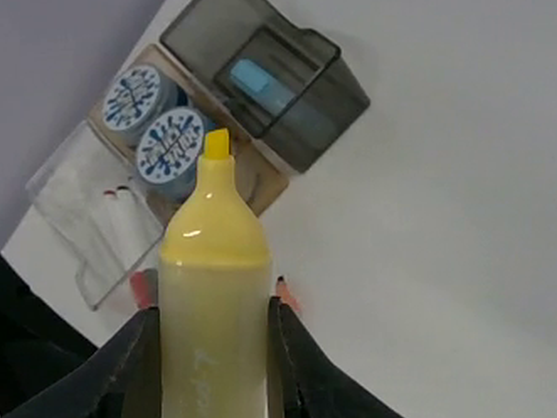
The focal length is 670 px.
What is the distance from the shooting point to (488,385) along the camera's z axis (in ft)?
1.196

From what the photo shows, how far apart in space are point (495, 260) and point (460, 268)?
0.021 metres

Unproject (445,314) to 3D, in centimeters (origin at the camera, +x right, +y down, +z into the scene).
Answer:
(9.7, 6.2, 39.3)

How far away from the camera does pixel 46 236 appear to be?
607 mm

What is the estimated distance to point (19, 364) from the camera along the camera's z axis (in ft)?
0.695

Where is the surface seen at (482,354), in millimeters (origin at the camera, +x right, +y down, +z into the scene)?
(113, 81, 374)

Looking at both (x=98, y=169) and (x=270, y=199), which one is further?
(x=98, y=169)

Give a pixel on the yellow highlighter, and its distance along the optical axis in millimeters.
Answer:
(207,408), 144 millimeters

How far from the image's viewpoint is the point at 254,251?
5.59 inches

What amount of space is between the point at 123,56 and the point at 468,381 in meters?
0.482

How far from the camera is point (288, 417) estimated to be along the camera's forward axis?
86 millimetres

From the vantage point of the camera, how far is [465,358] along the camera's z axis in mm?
377

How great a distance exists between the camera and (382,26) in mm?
510

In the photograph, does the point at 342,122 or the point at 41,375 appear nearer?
the point at 41,375

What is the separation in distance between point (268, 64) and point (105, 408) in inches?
18.98

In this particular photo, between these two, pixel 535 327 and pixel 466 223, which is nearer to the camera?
pixel 535 327

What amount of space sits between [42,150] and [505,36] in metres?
0.438

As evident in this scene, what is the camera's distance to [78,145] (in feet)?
2.040

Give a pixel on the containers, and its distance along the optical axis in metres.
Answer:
(202,16), 0.543 metres
